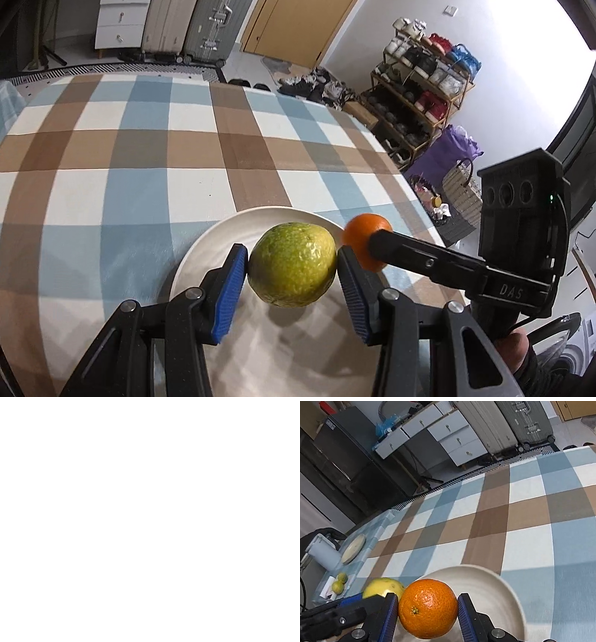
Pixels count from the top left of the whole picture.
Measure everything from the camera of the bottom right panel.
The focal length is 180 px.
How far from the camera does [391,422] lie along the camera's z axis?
2.103m

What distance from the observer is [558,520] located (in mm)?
219

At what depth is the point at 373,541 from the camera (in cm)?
88.9

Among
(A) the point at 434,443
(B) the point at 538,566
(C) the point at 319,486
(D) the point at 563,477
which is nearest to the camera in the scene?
(B) the point at 538,566

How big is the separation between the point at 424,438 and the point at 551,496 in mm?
2373

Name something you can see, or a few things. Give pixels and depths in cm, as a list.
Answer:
- green fruit (383,586): 15.2 cm
- small side table (347,562): 88.2 cm
- plate (502,595): 17.2 cm

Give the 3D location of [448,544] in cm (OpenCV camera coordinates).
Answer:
(0.1, 4.0, 32.3)

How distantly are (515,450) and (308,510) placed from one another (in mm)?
3485

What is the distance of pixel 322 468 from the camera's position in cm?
233.6

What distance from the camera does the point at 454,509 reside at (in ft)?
1.323

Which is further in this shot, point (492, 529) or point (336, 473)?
point (336, 473)

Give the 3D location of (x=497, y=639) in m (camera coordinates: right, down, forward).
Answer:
(0.024, 0.051, 0.067)

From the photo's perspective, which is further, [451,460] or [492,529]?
[451,460]

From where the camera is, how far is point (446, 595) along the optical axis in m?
0.114

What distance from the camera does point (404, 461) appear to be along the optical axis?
2389 millimetres

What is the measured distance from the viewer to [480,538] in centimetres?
28.6

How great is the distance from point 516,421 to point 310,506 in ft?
11.636

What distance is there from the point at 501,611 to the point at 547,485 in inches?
8.94
